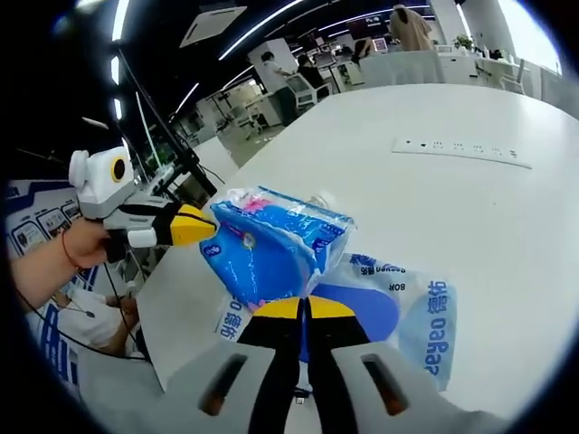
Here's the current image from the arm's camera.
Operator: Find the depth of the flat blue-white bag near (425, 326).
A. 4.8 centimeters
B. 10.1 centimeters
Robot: B. 10.1 centimeters
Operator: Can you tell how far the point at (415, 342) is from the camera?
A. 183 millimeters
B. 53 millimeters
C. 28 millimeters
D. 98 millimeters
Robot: D. 98 millimeters
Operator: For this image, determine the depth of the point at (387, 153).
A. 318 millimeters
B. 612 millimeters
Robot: A. 318 millimeters
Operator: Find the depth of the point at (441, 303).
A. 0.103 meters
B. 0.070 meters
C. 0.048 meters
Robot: A. 0.103 meters
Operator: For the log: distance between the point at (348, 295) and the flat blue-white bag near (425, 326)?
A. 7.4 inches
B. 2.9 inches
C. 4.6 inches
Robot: B. 2.9 inches
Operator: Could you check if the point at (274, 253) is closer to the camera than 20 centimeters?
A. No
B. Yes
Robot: B. Yes
